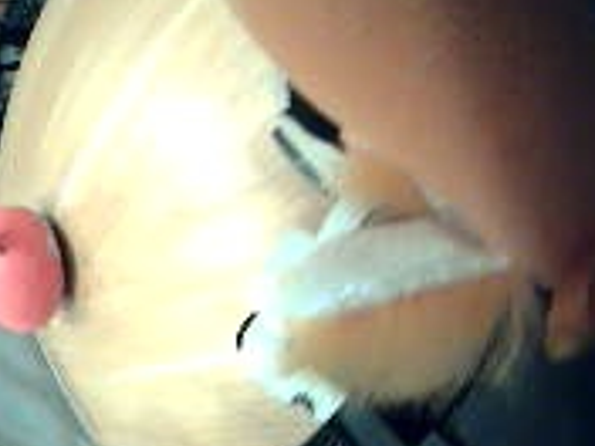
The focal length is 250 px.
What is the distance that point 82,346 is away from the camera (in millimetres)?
184

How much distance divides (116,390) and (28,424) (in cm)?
24.3

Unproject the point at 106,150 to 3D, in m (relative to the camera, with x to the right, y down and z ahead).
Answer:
(-0.118, -0.052, 0.131)

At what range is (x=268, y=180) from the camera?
10.1cm

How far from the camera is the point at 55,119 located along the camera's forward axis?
152 millimetres

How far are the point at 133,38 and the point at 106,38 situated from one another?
1.40 inches

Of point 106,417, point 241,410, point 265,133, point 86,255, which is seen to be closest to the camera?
point 265,133

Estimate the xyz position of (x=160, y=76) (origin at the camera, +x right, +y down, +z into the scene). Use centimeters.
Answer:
(-6.5, -8.0, 11.0)

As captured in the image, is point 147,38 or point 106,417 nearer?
point 147,38

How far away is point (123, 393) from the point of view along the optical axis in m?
0.166

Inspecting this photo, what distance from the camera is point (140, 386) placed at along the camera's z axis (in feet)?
0.502

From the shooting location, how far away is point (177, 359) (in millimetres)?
132

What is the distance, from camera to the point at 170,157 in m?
0.115

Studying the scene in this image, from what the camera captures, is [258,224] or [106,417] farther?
[106,417]

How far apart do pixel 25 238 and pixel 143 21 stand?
184mm

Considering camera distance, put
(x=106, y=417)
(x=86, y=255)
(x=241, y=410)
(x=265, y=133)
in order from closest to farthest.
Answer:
1. (x=265, y=133)
2. (x=241, y=410)
3. (x=86, y=255)
4. (x=106, y=417)

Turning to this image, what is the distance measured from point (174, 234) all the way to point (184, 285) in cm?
2.8

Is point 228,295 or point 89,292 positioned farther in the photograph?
point 89,292

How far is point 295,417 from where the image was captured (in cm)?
11.0

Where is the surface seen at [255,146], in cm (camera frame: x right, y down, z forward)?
(-1.6, -3.1, 10.1)

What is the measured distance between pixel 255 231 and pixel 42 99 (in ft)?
0.896

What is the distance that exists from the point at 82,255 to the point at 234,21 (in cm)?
19.9

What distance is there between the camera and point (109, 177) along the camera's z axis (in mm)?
132
